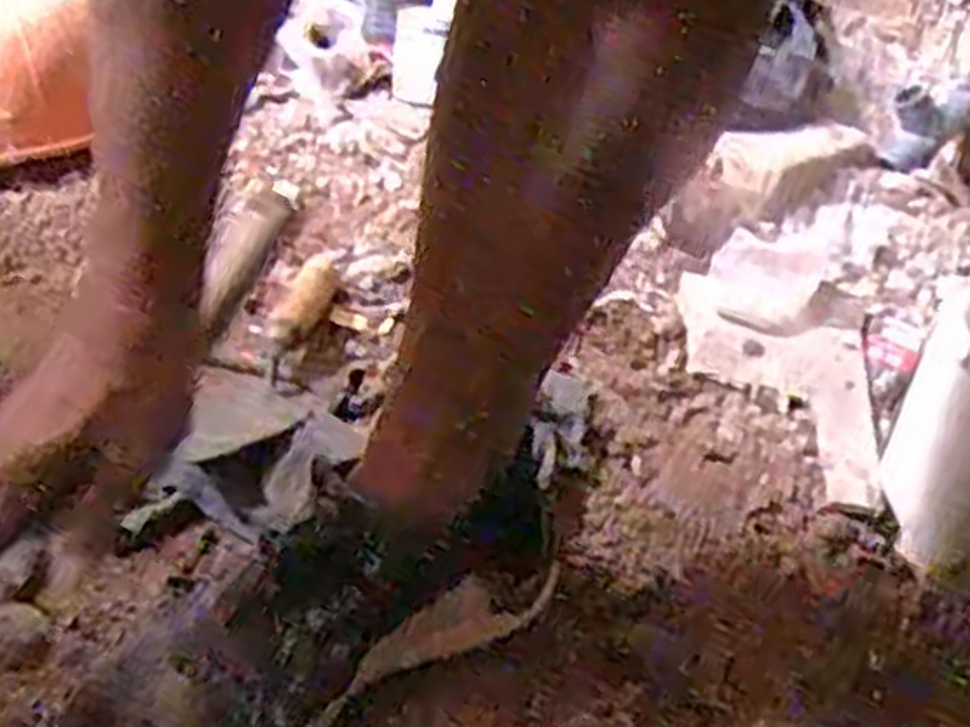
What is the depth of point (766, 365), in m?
0.81
